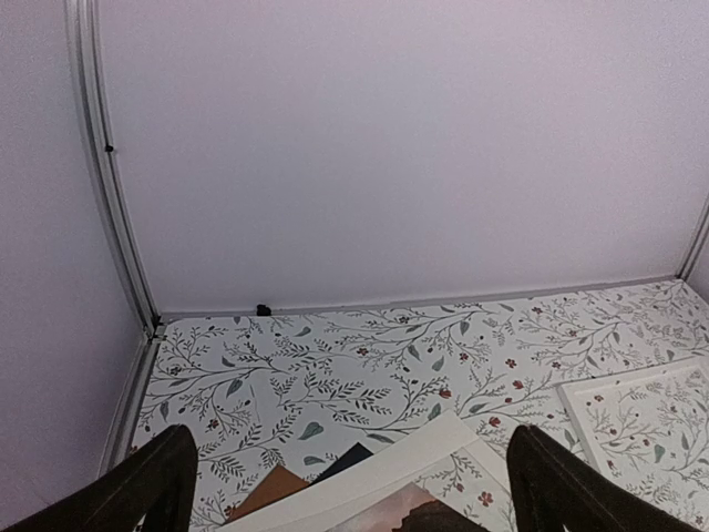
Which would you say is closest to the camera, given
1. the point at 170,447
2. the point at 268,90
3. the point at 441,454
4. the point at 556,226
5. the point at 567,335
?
the point at 170,447

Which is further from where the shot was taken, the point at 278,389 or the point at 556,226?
the point at 556,226

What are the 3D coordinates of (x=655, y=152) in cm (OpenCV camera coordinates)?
(56.4, -20.1, 52.2)

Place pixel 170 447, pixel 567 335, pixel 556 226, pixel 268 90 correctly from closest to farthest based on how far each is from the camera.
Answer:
pixel 170 447
pixel 268 90
pixel 567 335
pixel 556 226

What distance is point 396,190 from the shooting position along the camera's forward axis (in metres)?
0.513

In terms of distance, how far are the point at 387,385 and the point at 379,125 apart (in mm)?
331

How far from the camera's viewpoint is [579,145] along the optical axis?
504 millimetres

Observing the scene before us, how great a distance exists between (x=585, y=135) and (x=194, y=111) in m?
0.570

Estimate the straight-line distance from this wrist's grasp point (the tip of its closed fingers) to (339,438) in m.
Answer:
0.335

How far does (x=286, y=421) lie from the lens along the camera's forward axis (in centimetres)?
41.1

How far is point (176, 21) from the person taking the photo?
1.152 ft

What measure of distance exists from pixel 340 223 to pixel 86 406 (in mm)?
421

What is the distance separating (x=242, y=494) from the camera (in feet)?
1.076

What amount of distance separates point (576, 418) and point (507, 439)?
109 mm

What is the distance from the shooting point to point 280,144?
1.503 feet

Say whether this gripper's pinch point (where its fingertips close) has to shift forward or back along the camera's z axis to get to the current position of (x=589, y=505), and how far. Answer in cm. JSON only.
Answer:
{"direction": "back", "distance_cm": 4.1}

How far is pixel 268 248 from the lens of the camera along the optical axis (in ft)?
1.765

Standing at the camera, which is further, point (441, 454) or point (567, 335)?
point (567, 335)

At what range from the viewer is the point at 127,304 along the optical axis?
1.693 feet

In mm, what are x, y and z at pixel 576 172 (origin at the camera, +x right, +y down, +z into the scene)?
(368, -144, 530)

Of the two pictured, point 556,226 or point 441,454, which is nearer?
point 441,454

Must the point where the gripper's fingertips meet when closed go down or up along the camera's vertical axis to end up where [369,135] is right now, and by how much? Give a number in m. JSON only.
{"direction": "up", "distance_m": 0.212}

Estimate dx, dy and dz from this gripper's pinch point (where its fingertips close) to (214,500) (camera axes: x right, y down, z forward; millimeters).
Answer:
(-141, 195, 225)

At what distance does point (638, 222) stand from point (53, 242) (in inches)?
37.20

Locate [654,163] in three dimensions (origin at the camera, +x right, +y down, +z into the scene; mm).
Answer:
(569, -183, 535)

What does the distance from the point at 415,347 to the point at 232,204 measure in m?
0.323

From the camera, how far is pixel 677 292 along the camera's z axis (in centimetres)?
62.9
